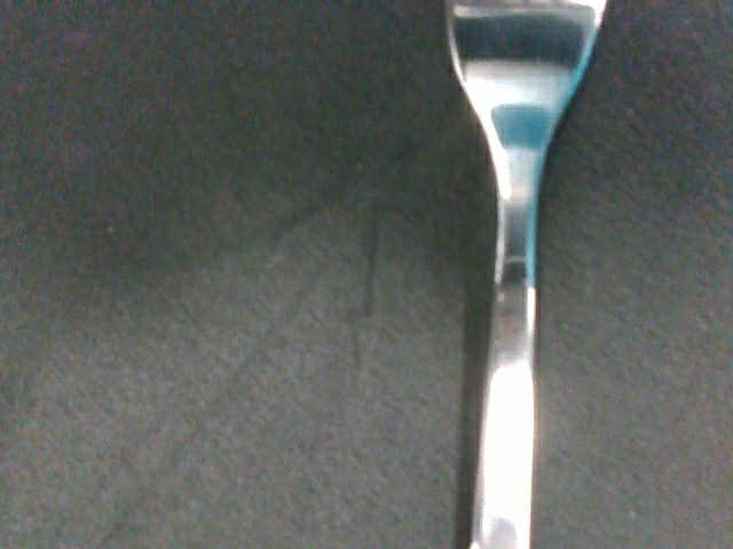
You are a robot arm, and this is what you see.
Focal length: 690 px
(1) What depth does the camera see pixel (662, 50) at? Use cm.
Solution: The depth at pixel (662, 50) is 12.5 centimeters.
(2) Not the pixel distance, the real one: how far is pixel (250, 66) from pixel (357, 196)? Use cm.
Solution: The real-world distance between pixel (250, 66) and pixel (357, 196) is approximately 3.1 centimeters.
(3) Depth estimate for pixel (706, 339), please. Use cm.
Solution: From where the picture was taken, pixel (706, 339) is about 12.4 centimeters away.
